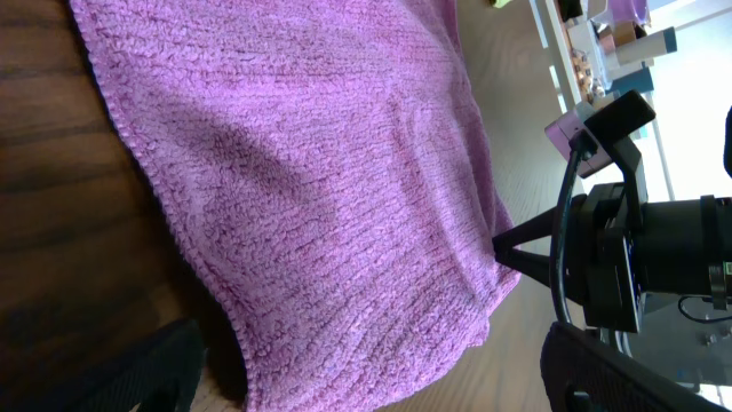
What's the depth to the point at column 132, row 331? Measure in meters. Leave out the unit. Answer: 0.099
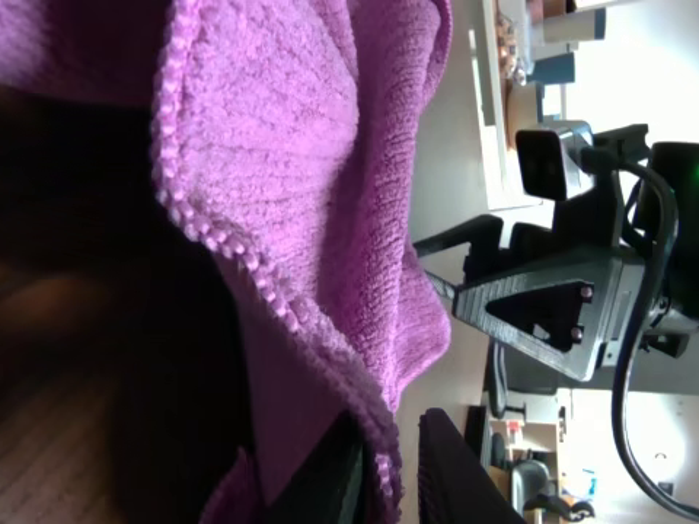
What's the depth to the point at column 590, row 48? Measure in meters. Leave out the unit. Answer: 2.844
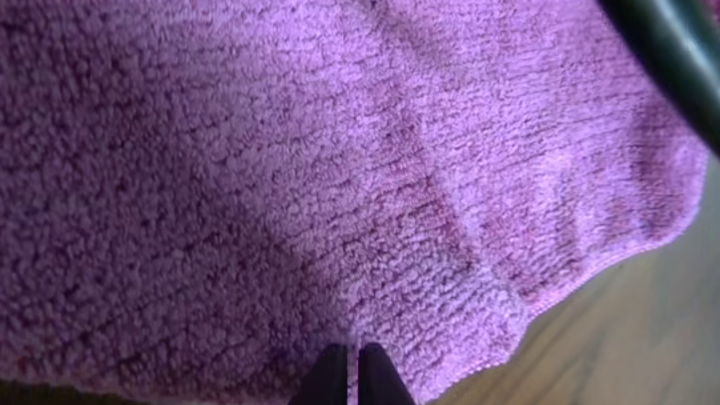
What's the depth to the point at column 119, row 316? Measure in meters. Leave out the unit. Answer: 0.080
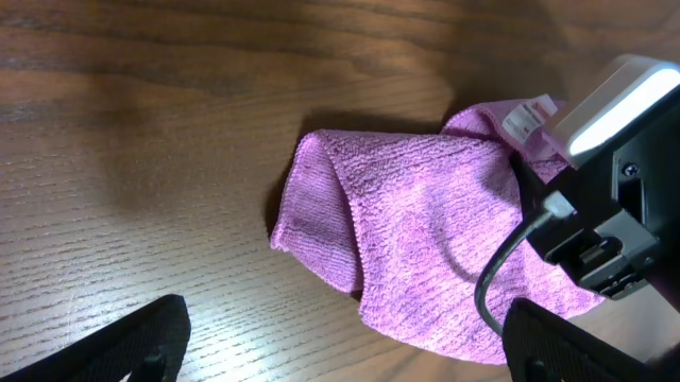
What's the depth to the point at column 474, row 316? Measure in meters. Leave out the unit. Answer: 0.210
